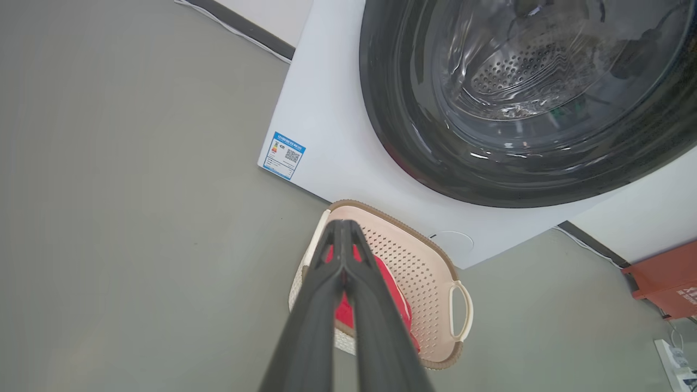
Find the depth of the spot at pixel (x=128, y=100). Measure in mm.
574 mm.
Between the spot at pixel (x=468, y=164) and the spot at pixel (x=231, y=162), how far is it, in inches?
Straight line: 19.3 in.
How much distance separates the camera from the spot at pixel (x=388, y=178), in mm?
It's roughly 536 mm from the lens.
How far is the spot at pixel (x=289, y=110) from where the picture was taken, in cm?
The depth is 47.5 cm.
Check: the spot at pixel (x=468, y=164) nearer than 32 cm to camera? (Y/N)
N.
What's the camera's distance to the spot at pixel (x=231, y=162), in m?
It's 0.595 m away.
